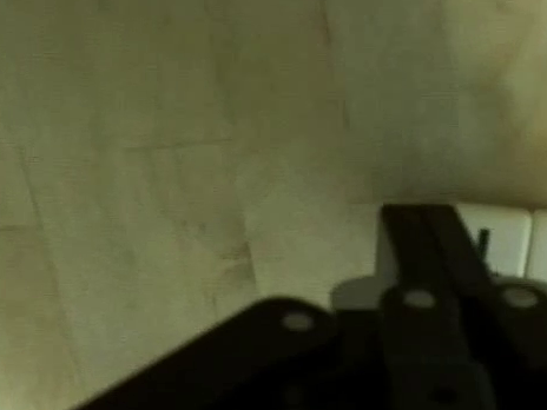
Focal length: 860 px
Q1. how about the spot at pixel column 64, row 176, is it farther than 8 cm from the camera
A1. yes

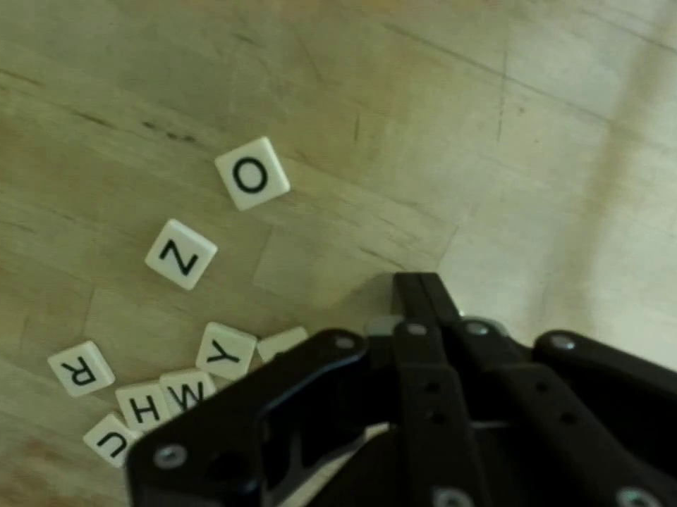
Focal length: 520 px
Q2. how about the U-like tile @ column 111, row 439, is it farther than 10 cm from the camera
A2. yes

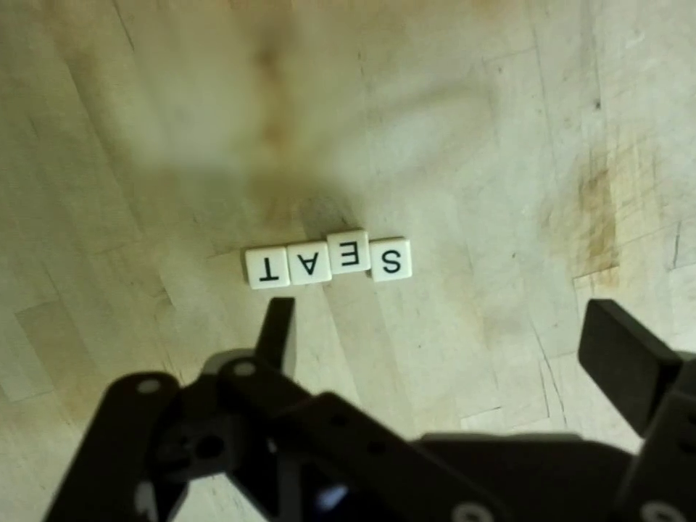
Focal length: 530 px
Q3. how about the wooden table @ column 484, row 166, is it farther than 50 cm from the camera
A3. no

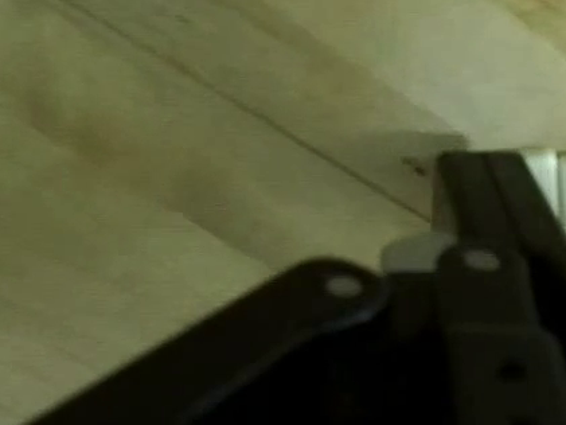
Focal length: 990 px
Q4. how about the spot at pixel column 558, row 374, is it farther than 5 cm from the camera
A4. yes

